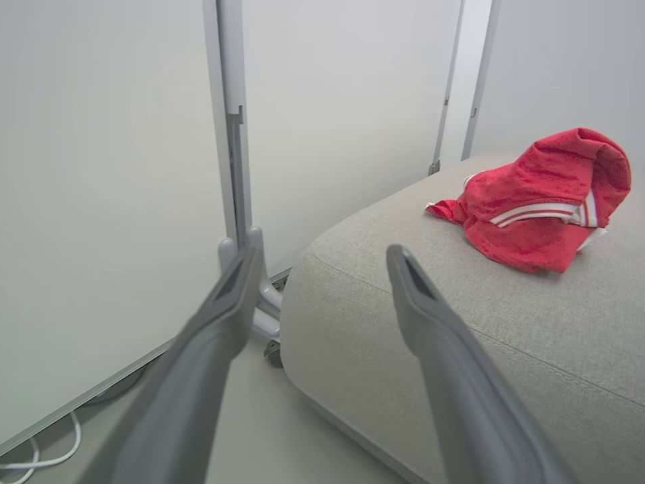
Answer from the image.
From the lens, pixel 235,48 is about 58 cm away.
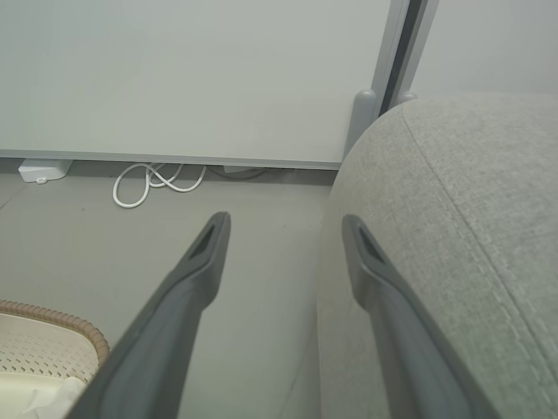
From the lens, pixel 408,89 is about 52 cm away.
